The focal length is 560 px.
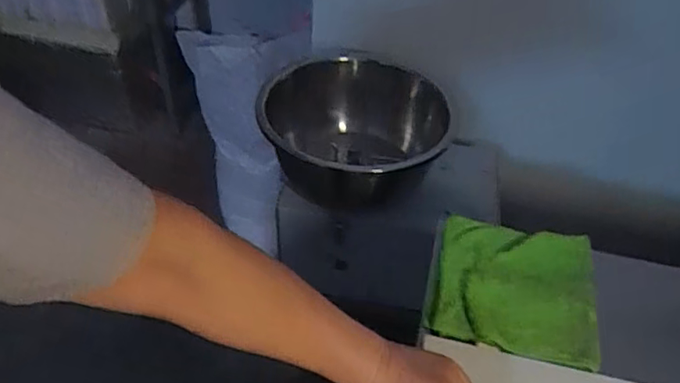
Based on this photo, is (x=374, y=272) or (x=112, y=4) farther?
(x=112, y=4)

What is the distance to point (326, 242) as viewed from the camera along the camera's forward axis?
3.988 feet

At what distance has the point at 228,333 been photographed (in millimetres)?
419

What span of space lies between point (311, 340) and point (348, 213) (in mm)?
661

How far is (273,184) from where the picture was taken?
5.067ft

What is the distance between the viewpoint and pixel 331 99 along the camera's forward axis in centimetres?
126.9

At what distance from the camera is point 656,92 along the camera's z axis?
1330 millimetres

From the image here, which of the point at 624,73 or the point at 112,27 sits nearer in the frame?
the point at 624,73

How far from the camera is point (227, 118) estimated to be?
155.2 centimetres

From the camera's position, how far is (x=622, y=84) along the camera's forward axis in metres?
1.327

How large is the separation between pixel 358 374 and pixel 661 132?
4.050ft

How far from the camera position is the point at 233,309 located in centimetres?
40.7

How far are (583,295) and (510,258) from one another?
9.8 centimetres

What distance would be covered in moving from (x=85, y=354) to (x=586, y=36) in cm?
119.2

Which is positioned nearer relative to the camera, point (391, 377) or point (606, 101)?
point (391, 377)

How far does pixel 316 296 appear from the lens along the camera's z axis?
0.460 meters

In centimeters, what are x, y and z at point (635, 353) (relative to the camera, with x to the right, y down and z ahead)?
(50.5, 27.7, 94.7)

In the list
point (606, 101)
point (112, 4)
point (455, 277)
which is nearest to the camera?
point (455, 277)

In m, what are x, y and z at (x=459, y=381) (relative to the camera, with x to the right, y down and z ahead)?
(0.107, 0.171, 0.499)

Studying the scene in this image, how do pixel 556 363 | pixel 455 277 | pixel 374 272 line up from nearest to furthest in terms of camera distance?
pixel 556 363 < pixel 455 277 < pixel 374 272

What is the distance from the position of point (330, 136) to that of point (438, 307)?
657 mm

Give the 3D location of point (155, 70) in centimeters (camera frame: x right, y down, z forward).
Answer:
(-68.3, -44.7, 209.1)

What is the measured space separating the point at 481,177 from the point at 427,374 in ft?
2.760
